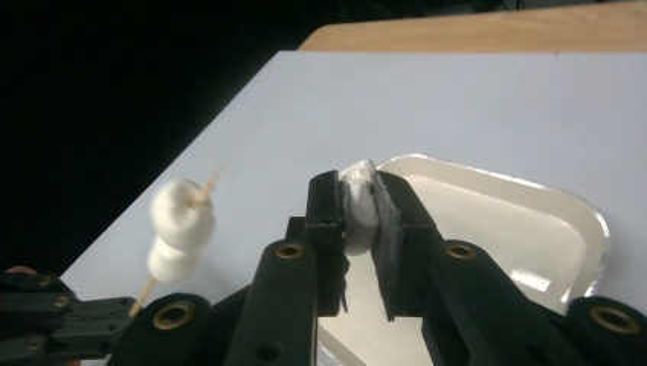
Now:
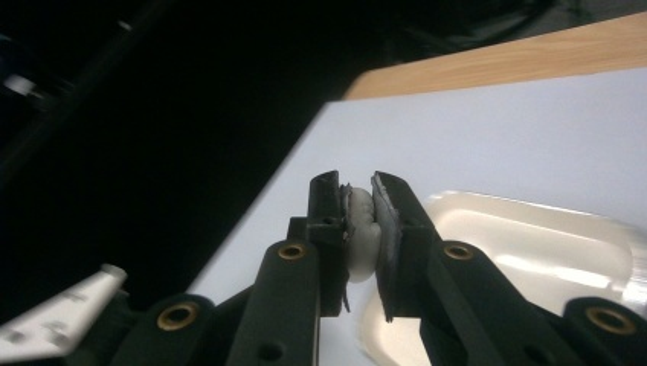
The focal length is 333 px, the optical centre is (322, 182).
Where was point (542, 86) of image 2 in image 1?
[510, 59]
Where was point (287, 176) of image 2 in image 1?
[224, 124]
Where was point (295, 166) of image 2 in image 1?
[234, 115]
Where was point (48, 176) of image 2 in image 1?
out of view
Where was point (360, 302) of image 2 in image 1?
hidden
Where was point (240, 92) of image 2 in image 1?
[176, 26]
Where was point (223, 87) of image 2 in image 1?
[156, 17]
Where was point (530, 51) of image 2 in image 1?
[497, 25]
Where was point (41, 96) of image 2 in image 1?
out of view
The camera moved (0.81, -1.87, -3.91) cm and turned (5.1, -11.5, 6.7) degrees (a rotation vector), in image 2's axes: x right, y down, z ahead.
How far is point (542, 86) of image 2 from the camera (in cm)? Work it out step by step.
Match in image 1: (510, 59)
Lens distortion: small
With the camera's turn undone = (510, 59) rotated by (-5.1, 11.5, -6.7) degrees = (585, 50)
Parallax in x = 585 − 542 = 43 px
Pixels from centre = 585 − 322 = 263 px
Depth = (focal length × move right − pixels from centre × move ahead) / parallax = (333 × 0.81 − 263 × (-3.91)) / 43 = (269.73 − (-1028.33)) / 43 = 1298.06 / 43 = 30.2 cm
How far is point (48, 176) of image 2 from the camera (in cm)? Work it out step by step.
Match in image 1: out of view, so can't triangulate
Depth ≈ 81.9 cm
